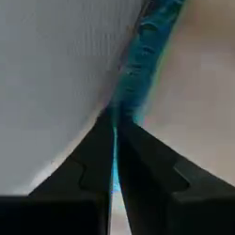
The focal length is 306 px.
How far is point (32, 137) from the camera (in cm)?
13.0
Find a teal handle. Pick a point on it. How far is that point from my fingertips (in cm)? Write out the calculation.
Where the fingertips would meet: pixel (112, 128), depth ≈ 10.9 cm
Teal handle: pixel (130, 97), depth ≈ 10.9 cm
Forward = object depth - fingertip depth = 10.9 - 10.9 = 0.0 cm
Right of the fingertips ≈ 0.6 cm
Down from the fingertips ≈ -1.1 cm
Distance = sqrt(forward^2 + right^2 + down^2) = sqrt(0.0^2 + 0.6^2 + (-1.1)^2) = 1.3 cm
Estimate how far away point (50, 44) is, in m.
0.11
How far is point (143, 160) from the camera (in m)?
0.07
